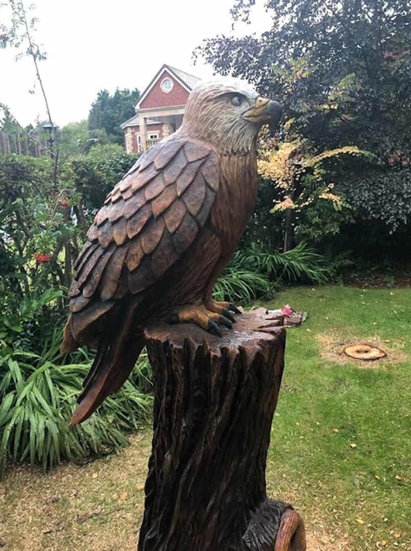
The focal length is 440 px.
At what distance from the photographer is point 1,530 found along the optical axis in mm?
2428

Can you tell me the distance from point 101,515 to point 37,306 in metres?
1.60

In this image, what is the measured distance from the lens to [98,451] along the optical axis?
2.97m

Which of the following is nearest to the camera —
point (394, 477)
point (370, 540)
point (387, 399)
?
point (370, 540)

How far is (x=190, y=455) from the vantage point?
1.42 meters

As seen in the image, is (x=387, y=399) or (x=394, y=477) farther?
(x=387, y=399)

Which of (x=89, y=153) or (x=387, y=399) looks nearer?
(x=387, y=399)

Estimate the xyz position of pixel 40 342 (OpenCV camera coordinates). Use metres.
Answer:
(-1.41, 0.57, 3.77)

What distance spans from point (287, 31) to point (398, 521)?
6.49 m

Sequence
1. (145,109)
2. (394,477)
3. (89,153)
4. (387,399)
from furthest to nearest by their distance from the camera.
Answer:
(145,109), (89,153), (387,399), (394,477)

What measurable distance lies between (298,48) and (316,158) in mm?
1751

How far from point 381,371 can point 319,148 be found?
4.11m

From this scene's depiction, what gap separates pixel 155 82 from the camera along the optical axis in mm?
16649

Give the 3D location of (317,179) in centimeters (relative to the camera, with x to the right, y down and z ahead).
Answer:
(175, -149, 685)

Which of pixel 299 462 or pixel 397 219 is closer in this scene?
pixel 299 462

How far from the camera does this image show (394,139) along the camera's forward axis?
21.6ft

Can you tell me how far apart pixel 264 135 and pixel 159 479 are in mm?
6287

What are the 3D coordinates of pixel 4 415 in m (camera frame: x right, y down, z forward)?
(-1.32, 0.92, 2.91)

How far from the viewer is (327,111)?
6.68 m

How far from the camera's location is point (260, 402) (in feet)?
4.62

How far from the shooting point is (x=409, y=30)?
648 cm

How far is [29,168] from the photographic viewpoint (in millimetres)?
4168

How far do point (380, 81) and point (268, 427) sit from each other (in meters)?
6.73
